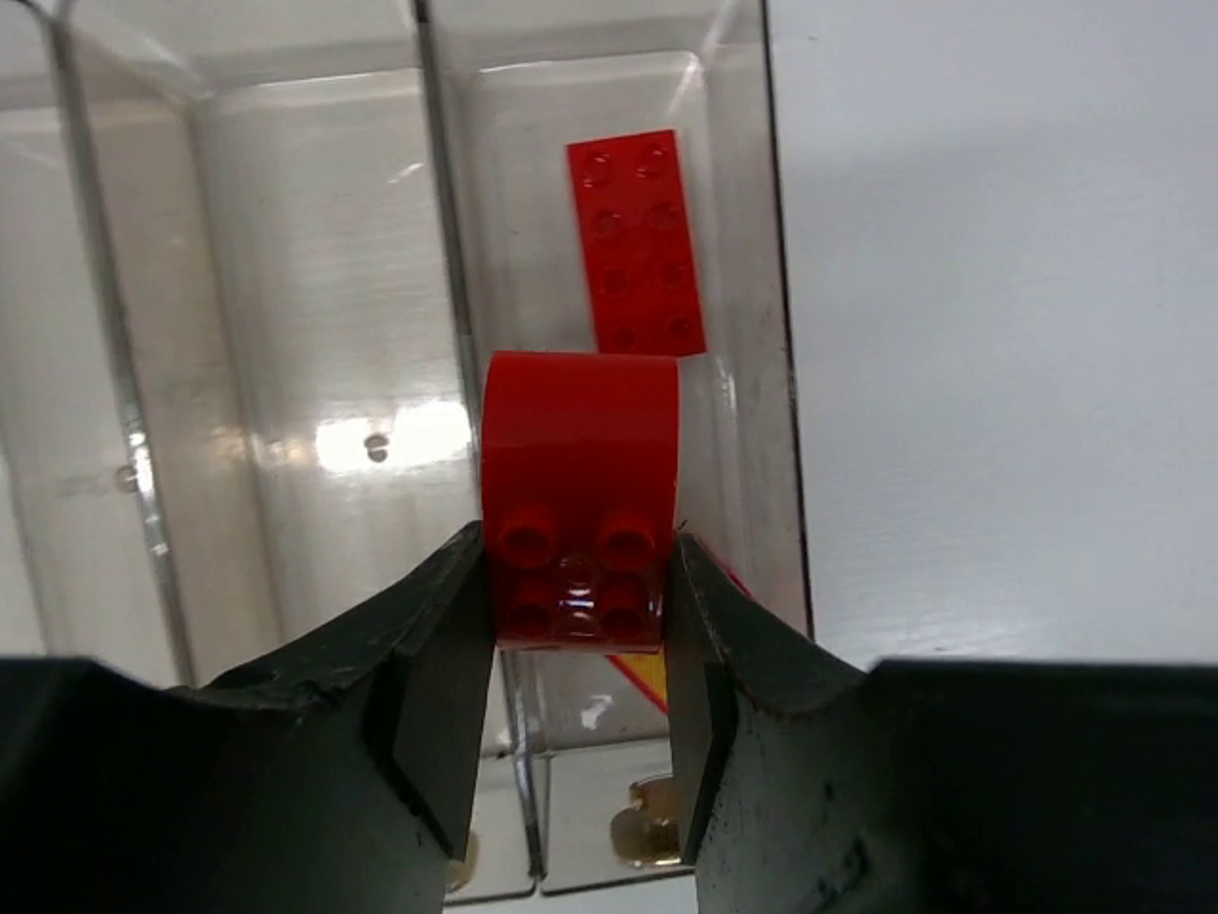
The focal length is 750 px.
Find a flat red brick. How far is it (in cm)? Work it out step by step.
Position in the image: (638, 238)
Opposite edges: (583, 257), (690, 240)
Span in pixels = sqrt((690 - 583)**2 + (257 - 240)**2) = 108 px
True span ~ 3.2 cm
Depth = focal length * true span / span in pixels = 750 * 3.2 / 108 = 22.2 cm
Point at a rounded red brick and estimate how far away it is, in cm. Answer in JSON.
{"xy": [581, 448], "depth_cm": 12.6}
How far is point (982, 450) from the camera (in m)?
0.251
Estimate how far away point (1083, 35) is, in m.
0.234
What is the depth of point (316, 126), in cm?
22.4
